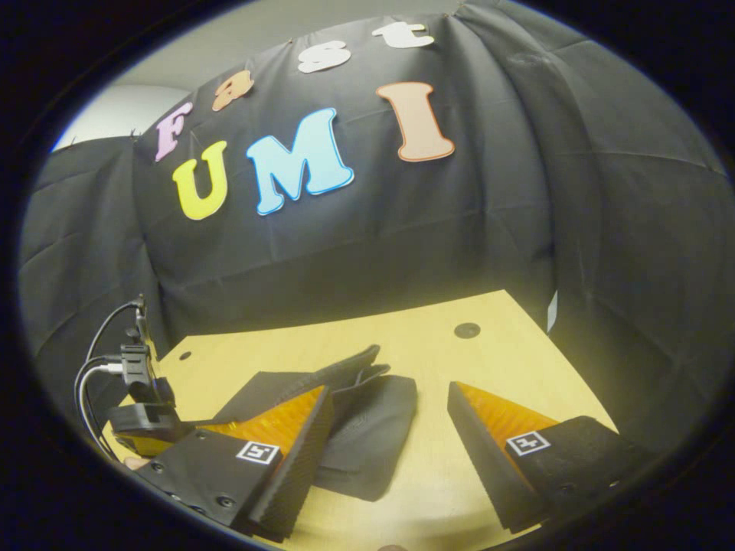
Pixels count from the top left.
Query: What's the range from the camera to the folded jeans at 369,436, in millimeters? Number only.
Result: 245
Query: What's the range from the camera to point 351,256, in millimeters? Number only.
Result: 691
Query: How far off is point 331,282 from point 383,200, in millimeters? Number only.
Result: 304
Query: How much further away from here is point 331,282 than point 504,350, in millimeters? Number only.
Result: 366
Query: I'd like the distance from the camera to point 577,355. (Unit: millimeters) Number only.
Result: 480
